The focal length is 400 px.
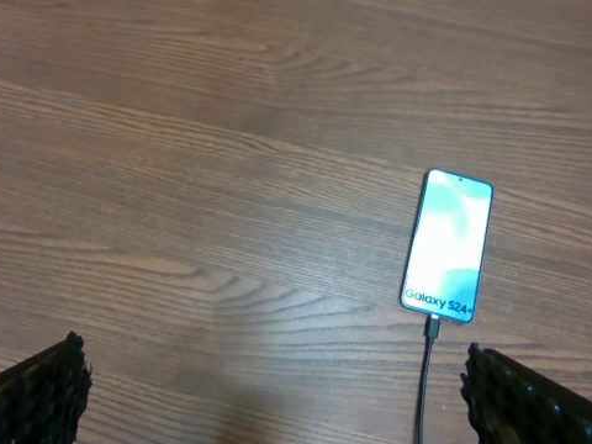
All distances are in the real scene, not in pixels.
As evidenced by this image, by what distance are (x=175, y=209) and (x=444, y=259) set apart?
292 mm

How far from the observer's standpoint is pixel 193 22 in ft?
1.616

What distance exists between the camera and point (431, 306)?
1.358 ft

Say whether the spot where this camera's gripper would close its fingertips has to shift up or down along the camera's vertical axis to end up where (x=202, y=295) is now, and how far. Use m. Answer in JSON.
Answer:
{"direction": "down", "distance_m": 0.041}

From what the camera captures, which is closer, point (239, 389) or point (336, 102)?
point (239, 389)

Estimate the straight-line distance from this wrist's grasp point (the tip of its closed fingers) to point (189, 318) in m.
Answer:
0.330

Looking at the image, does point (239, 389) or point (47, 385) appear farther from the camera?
point (239, 389)

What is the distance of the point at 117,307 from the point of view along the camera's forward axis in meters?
0.399

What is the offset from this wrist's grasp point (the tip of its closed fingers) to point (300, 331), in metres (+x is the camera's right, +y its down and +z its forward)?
(0.009, 0.076, 0.311)

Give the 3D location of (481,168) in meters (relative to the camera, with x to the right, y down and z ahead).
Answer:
(0.213, -0.062, 0.467)

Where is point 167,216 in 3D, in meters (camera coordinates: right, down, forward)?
(-0.139, -0.006, 0.427)

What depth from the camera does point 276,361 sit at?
39.6 centimetres

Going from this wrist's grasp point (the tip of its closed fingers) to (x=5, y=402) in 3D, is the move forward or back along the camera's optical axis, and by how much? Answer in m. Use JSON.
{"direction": "back", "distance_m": 0.028}

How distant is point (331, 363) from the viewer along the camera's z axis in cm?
40.0

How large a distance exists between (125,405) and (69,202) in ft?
0.716

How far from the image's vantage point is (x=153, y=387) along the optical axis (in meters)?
0.383

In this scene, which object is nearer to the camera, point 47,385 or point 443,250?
point 47,385

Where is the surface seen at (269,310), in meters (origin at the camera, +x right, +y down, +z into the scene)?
(-0.027, 0.090, 0.409)

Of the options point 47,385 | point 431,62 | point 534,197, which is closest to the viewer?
point 47,385

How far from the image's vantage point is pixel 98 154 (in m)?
0.439

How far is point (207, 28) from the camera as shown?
49.2 centimetres

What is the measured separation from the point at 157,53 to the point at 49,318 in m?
0.324

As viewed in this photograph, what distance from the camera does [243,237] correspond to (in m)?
0.427

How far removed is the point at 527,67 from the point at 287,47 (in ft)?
0.986

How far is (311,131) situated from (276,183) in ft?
0.248

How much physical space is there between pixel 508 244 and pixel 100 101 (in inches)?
19.25

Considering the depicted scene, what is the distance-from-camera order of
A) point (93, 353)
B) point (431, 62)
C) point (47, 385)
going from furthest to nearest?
point (431, 62) → point (93, 353) → point (47, 385)
